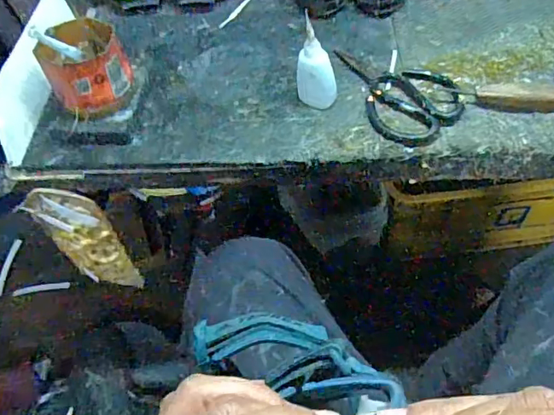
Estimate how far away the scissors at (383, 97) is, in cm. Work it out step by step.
Edges: (337, 57), (457, 85)
Physical size parallel to the image plane ≈ 14.0 cm
Size in pixels = √((457 − 337)² + (85 − 57)²) = 123 px
Focal length ≈ 500 px
Depth = focal length × physical size / size in pixels = 500 × 14.0 / 123 = 56.9 cm
